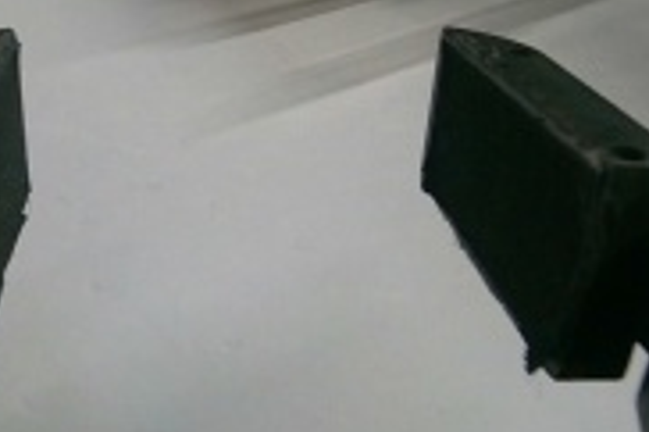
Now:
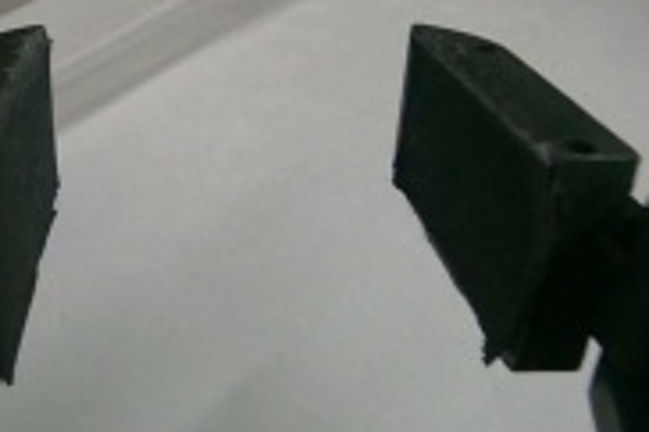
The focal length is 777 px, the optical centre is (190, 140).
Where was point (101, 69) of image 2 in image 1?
[356, 62]
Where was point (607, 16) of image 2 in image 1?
out of view
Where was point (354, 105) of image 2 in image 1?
hidden
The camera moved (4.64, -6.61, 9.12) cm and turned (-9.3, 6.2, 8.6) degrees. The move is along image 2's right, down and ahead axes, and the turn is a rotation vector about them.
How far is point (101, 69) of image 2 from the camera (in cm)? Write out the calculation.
Same point in image 1: (356, 62)
Lens distortion: small
With the camera's turn undone = (356, 62) rotated by (9.3, -6.2, -8.6) degrees = (251, -84)
Parallax in y = -84 − 69 = -153 px
Pixels from centre = -84 − 140 = -224 px
Depth = (focal length × move down − pixels from centre × move ahead) ÷ parallax = (777 × (-6.61) − (-224) × 9.12) ÷ (-153) = (-5135.97 − (-2042.88)) ÷ (-153) = -3093.09 ÷ (-153) = 20.2 cm
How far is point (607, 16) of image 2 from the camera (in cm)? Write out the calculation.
Same point in image 1: out of view, so can't triangulate
Estimated depth ≈ 25.2 cm
